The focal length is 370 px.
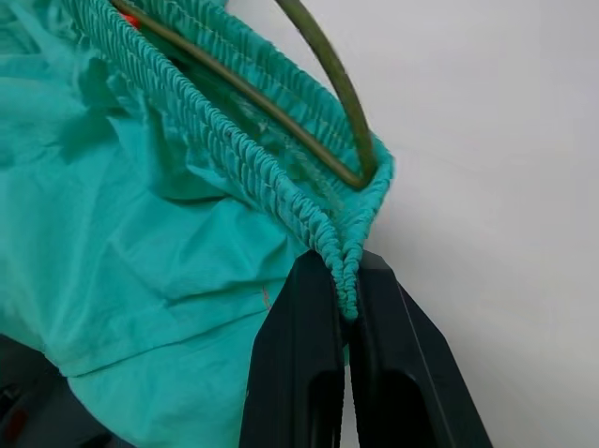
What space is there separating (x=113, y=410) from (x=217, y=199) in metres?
0.079

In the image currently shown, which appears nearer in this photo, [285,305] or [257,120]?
[285,305]

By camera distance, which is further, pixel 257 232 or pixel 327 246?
pixel 257 232

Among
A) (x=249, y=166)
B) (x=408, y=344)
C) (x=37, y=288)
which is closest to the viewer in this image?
(x=408, y=344)

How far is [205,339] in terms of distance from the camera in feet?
0.384

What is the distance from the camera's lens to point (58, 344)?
130mm

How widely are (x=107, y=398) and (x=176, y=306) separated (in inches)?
1.51

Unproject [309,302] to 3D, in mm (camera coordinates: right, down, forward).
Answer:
(2, 14, 67)

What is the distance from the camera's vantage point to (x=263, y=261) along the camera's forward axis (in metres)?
0.114

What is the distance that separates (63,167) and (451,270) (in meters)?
0.192

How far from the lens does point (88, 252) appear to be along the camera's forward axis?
0.467ft

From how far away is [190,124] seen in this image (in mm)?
119

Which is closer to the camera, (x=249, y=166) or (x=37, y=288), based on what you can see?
(x=249, y=166)

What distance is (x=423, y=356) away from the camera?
6.2cm

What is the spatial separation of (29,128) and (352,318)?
17.7cm

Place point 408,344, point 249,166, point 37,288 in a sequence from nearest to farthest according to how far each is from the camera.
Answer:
1. point 408,344
2. point 249,166
3. point 37,288

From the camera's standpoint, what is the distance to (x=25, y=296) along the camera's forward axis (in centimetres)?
14.1

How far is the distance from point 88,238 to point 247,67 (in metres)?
0.091

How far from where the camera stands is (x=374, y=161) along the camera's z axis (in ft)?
0.309

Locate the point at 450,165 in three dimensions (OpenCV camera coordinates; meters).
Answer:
(0.088, -0.034, 0.217)

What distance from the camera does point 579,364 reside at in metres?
0.171

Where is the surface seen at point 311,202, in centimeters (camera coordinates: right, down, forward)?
(0.3, -0.5, 8.6)

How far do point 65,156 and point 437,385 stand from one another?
0.574 ft
